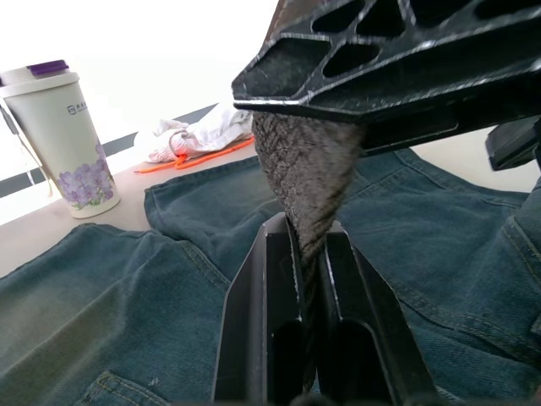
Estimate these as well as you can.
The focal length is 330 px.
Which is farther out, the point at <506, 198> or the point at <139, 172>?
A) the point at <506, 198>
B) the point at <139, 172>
B
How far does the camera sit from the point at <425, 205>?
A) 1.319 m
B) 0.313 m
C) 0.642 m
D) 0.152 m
B
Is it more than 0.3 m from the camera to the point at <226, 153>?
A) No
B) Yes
B
